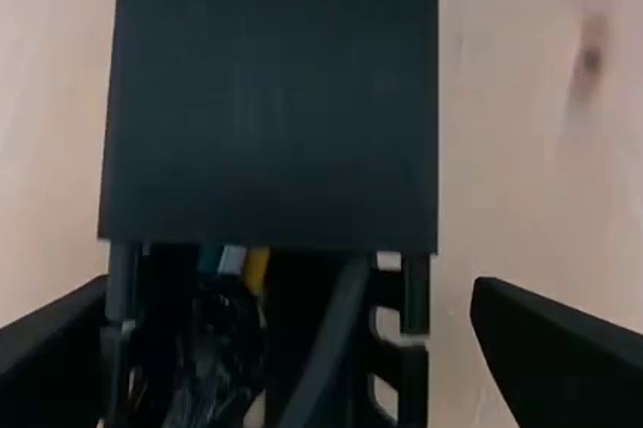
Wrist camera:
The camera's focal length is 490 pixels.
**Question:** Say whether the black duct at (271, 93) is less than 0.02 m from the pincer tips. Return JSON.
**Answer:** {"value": false}

